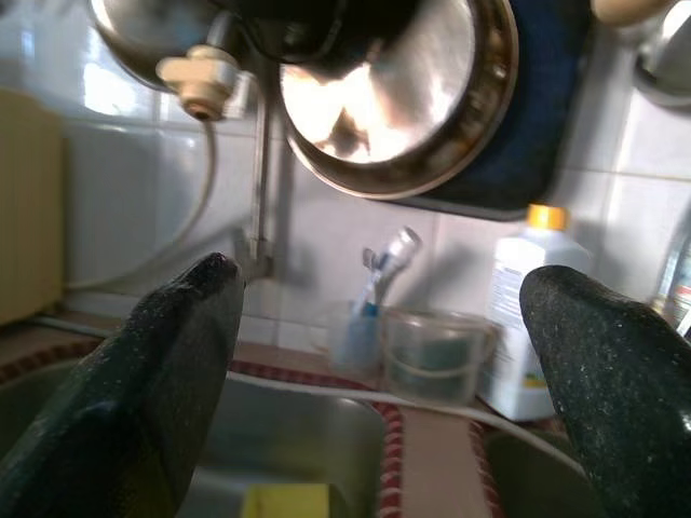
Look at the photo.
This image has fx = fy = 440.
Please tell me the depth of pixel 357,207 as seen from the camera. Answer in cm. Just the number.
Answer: 53.8
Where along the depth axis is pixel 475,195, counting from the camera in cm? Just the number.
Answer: 47.8
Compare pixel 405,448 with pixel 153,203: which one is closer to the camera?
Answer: pixel 405,448
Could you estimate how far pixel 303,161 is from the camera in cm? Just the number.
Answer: 52.3
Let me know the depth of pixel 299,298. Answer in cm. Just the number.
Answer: 56.5
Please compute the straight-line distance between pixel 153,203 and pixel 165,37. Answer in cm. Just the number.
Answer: 22.8
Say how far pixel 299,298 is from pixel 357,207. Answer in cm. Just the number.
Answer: 14.0
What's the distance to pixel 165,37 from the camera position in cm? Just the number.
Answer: 41.9
